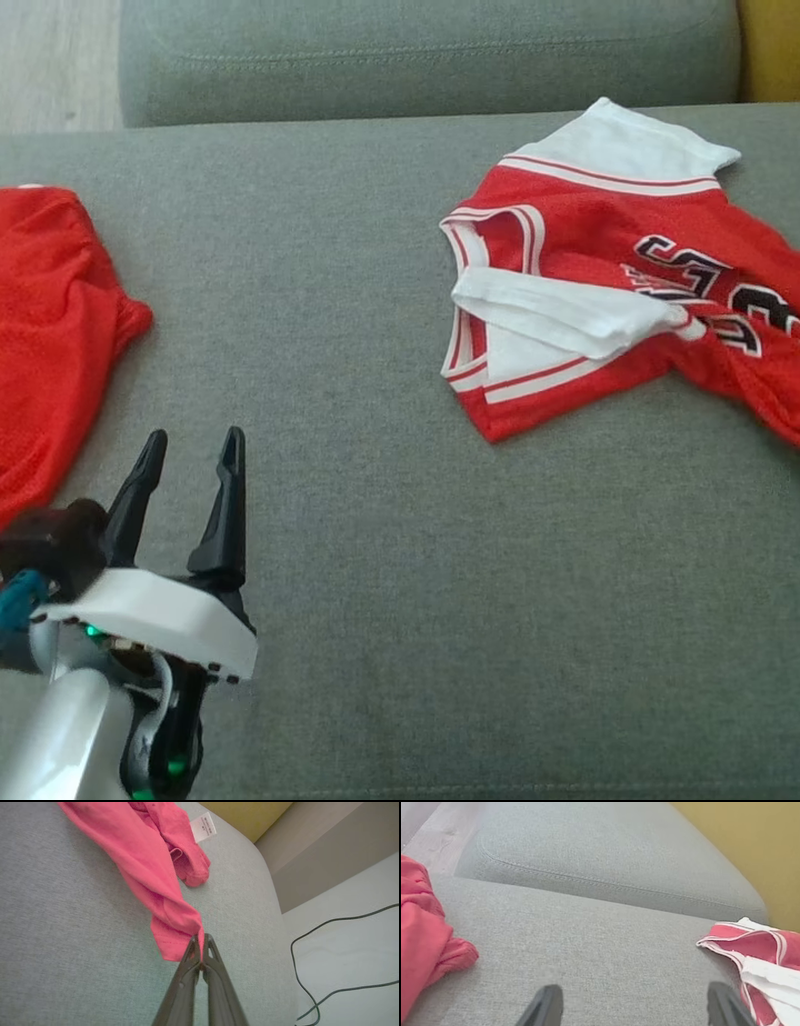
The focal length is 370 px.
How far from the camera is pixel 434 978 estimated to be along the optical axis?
9.26 inches

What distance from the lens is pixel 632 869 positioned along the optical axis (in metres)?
0.63

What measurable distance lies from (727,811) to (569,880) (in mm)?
619

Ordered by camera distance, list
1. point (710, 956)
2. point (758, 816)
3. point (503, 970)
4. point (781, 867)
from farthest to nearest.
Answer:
point (758, 816) → point (781, 867) → point (710, 956) → point (503, 970)

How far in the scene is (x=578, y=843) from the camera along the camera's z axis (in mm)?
642

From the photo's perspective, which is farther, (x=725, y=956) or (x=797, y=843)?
(x=797, y=843)

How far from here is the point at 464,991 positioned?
24.6 cm

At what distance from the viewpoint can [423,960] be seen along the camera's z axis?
0.717 feet

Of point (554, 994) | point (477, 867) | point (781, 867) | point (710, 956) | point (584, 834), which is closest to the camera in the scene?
point (554, 994)

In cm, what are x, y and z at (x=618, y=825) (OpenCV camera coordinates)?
(3.7, -17.6, 75.9)

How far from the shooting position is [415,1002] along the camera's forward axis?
0.750ft

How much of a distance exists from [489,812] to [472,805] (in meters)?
1.20

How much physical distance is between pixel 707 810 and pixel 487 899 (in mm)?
903

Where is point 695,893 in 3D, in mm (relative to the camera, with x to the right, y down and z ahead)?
(165, -35, 634)

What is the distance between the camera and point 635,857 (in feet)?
2.14

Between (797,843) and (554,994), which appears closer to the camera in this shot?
(554,994)

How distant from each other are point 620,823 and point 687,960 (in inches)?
19.07

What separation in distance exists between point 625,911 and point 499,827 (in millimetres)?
322

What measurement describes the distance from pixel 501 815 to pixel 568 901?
0.35m

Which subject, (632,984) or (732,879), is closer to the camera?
(632,984)

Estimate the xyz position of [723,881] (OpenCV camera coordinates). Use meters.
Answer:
(0.233, -0.062, 0.692)

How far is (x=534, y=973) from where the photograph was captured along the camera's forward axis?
0.28 meters

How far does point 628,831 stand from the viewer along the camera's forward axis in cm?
73.4
